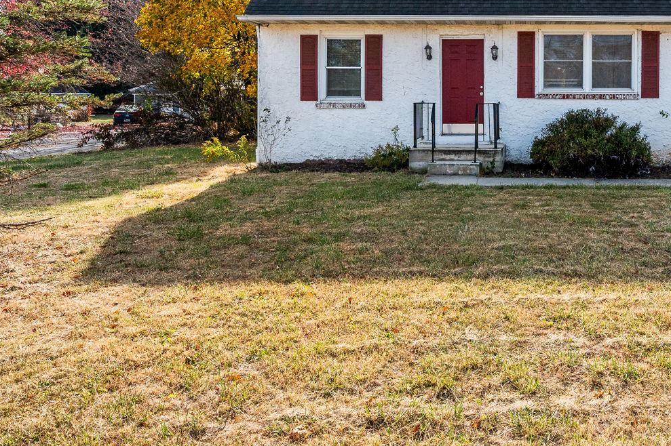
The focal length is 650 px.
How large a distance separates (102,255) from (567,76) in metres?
9.50

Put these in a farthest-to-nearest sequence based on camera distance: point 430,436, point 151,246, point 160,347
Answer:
1. point 151,246
2. point 160,347
3. point 430,436

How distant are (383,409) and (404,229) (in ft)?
14.5

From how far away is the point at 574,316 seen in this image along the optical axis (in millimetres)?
4704

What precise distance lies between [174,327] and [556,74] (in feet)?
33.8

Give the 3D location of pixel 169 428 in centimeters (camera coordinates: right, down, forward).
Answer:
(-79, 100, 365)

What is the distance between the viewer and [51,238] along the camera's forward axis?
845 centimetres

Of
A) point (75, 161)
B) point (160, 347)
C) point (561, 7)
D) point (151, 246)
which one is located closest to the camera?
point (160, 347)

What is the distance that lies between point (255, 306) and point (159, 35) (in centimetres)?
1665

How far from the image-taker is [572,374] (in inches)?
151

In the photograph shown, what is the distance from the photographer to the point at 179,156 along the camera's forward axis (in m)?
18.0

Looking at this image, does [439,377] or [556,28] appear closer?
[439,377]

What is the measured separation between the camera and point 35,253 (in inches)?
307

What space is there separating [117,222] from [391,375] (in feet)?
20.1

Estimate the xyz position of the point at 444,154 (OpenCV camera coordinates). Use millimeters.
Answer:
(2191, -1368, 12769)

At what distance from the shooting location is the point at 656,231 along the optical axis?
7.22 m

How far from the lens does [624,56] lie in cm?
1239

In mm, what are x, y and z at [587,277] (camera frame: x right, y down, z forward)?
(2267, 502, 5626)

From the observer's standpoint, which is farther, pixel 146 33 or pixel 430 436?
pixel 146 33

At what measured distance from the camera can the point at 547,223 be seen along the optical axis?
25.9 feet

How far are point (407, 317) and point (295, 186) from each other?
22.5 ft

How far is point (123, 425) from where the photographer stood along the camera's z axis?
3739 mm
